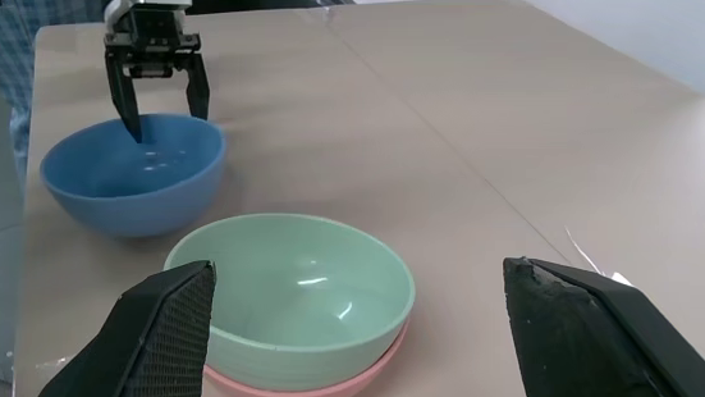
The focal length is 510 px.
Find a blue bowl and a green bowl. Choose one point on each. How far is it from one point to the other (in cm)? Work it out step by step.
Blue bowl: at (155, 194), depth ~ 31.8 cm
Green bowl: at (314, 297), depth ~ 33.7 cm
Difference in the image plane ~ 12.1 cm
Depth difference = 33.7 - 31.8 = 1.9 cm
Total distance = sqrt(difference in the image plane**2 + depth difference**2) = sqrt(12.1**2 + 1.9**2) = 12.2 cm
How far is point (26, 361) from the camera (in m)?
0.30
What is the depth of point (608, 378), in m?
0.07
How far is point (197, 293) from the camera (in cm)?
9.1
